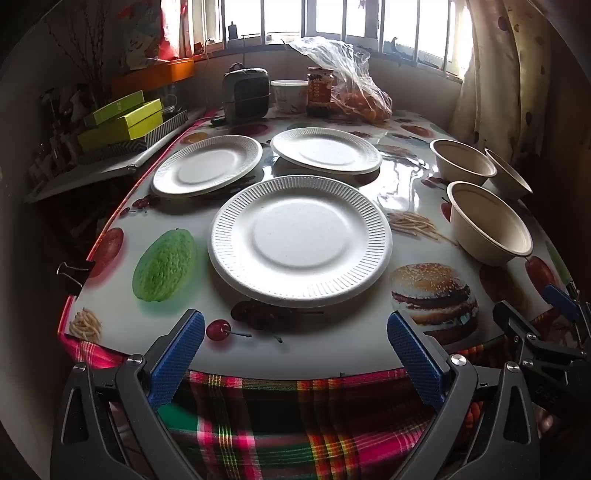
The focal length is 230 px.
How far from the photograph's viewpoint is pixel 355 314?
0.533ft

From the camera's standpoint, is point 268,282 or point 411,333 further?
point 268,282

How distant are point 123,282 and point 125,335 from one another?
5.9cm

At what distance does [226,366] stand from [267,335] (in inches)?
1.47

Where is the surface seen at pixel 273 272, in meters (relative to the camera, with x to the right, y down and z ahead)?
(-0.017, 0.020, 0.188)

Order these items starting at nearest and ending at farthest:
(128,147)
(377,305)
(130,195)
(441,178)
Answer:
(377,305) → (130,195) → (441,178) → (128,147)

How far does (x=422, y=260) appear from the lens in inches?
7.76

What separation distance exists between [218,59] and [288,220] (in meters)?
0.770

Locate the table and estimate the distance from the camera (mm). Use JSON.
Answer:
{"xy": [403, 174], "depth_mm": 311}

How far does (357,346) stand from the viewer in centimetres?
14.6

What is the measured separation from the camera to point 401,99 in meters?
0.645

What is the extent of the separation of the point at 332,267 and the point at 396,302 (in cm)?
6.2

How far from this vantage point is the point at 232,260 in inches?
7.36

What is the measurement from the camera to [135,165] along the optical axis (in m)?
0.386

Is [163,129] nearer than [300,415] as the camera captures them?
No

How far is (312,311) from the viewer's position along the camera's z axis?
6.51 inches

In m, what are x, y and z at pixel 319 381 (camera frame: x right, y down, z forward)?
(0.017, 0.089, 0.132)

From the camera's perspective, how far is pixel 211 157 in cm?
33.3
